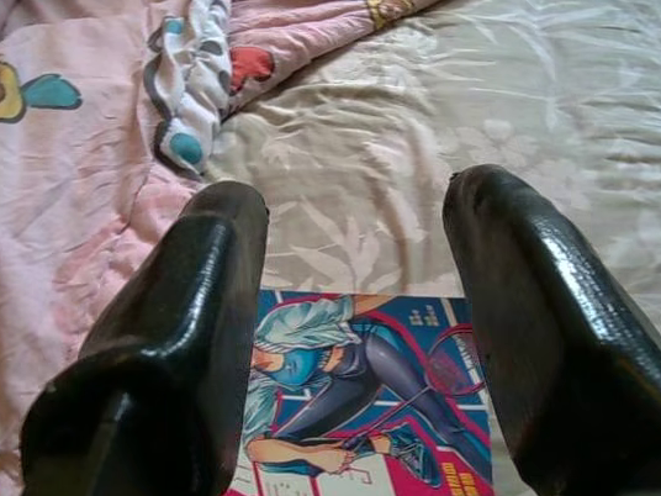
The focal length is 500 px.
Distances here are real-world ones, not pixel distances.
| the spot at column 58, row 232 → the spot at column 36, row 153 length | 0.067 m |
| measured depth of the spot at column 42, row 165 | 0.370 m |
| closest between the spot at column 36, row 153 and the spot at column 424, row 409 | The spot at column 424, row 409 |
| the spot at column 655, row 59 camera range | 0.548 m |
